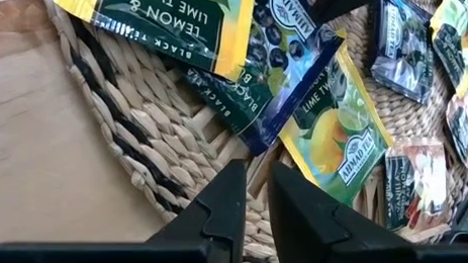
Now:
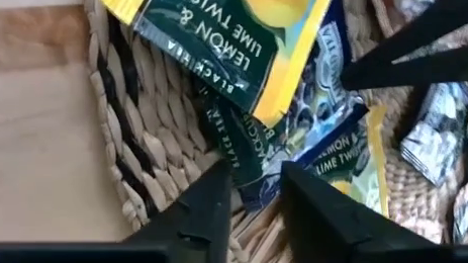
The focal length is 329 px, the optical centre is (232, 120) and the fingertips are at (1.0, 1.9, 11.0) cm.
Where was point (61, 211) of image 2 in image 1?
[72, 186]
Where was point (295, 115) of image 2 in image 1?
[266, 57]
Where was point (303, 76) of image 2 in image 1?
[259, 23]
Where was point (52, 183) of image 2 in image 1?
[55, 157]
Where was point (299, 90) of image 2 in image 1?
[261, 35]
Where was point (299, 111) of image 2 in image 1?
[269, 52]
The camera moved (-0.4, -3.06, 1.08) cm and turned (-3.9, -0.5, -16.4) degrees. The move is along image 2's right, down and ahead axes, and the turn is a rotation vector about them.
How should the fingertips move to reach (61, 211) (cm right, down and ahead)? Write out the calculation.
Match in image 1: (72, 186)
Lens distortion: small
Corrected for the turn = (72, 186) rotated by (3.9, 0.5, 16.4) degrees = (68, 116)
Parallax in y = 116 - 211 = -95 px
Pixels from centre = 116 - 120 = -4 px
Depth = (focal length · move down - pixels from centre · move ahead) / parallax = (329 · (-3.06) - (-4) · 1.08) / (-95) = (-1006.74 - (-4.32)) / (-95) = -1002.42 / (-95) = 10.6 cm
Right of the camera = (x - centre x) · depth / focal length = (61 - 232) · 10.6 / 329 = -5.5 cm
Down from the camera = (y - centre y) · depth / focal length = (211 - 120) · 10.6 / 329 = 2.9 cm
Offset = (right, down, depth) - fingertips = (-5.5, 2.9, 10.6) - (1.0, 1.9, 11.0) = (-6.5, 1.0, -0.4) cm
Is that point where the fingertips would close? no
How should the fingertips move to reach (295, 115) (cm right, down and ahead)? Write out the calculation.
Match in image 1: (266, 57)
Lens distortion: small
Corrected for the turn = (266, 57) rotated by (3.9, 0.5, 16.4) degrees = (289, 47)
Parallax in y = 47 - 115 = -68 px
Pixels from centre = 47 - 120 = -73 px
Depth = (focal length · move down - pixels from centre · move ahead) / parallax = (329 · (-3.06) - (-73) · 1.08) / (-68) = (-1006.74 - (-78.84)) / (-68) = -927.9 / (-68) = 13.6 cm
Right of the camera = (x - centre x) · depth / focal length = (295 - 232) · 13.6 / 329 = 2.6 cm
Down from the camera = (y - centre y) · depth / focal length = (115 - 120) · 13.6 / 329 = -0.2 cm
Offset = (right, down, depth) - fingertips = (2.6, -0.2, 13.6) - (1.0, 1.9, 11.0) = (1.6, -2.1, 2.6) cm
Is that point where the fingertips would close? no
